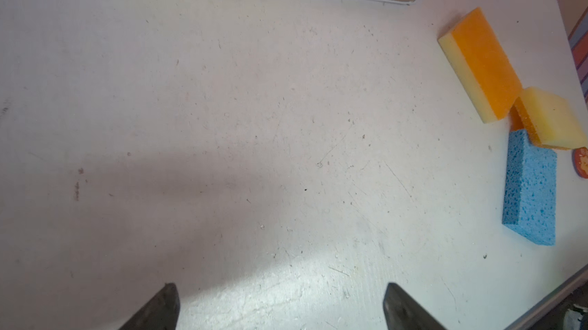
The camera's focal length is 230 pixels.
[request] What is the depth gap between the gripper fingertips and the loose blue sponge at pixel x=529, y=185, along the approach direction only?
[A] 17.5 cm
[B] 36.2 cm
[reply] A
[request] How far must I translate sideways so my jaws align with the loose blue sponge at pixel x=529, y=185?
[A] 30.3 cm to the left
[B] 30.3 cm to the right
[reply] B
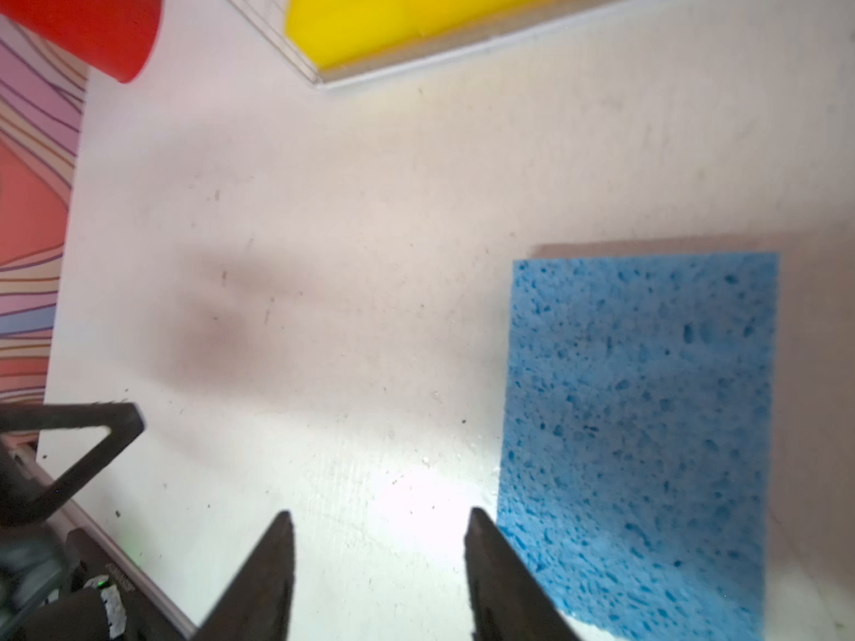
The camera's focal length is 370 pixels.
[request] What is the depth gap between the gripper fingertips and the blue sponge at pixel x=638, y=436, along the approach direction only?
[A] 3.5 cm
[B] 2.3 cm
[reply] A
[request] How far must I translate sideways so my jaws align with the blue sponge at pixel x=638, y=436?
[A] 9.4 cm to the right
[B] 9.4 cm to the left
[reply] A
